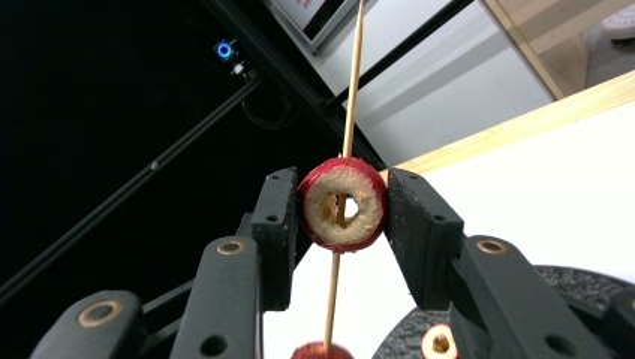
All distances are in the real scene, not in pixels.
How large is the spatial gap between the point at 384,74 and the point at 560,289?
159.8 centimetres

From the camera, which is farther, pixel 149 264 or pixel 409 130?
pixel 409 130

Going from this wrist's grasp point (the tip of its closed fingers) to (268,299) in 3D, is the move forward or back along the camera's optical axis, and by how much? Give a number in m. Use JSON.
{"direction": "back", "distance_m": 0.035}

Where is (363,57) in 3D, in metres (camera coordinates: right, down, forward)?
(0.235, -0.616, 1.644)

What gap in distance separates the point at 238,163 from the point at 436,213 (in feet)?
4.69

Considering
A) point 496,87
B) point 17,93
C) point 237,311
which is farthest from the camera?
point 496,87

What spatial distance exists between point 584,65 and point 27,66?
7.748 ft

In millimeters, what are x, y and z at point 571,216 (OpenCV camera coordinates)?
(193, 28, 244)

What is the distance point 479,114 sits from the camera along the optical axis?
4.948 feet

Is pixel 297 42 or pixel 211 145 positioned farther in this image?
pixel 297 42

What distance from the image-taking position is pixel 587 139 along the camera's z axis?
28.8 cm

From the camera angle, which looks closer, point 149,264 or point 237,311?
point 237,311

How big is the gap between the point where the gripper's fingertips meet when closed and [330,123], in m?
1.49

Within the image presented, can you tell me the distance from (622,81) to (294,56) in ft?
4.48

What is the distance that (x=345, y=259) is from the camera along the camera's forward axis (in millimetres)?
471

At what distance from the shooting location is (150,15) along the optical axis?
1370 mm

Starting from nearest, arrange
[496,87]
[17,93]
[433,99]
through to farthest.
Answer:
[17,93] → [496,87] → [433,99]

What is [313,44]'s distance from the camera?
1.74m

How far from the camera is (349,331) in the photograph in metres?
0.34

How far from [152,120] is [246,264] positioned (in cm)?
140.8

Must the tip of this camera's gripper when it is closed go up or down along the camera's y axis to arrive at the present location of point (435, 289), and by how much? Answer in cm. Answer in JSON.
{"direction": "down", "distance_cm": 2.0}

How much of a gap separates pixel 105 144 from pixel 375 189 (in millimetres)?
1347

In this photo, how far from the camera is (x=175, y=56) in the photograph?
4.596 ft

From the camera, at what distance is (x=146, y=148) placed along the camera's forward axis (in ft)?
4.12

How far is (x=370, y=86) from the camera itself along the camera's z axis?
1741 millimetres

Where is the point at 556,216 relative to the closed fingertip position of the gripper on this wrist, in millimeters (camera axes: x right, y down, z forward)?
(180, 23, 142)

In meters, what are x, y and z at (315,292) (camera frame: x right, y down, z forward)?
(-0.002, 0.162, 0.462)
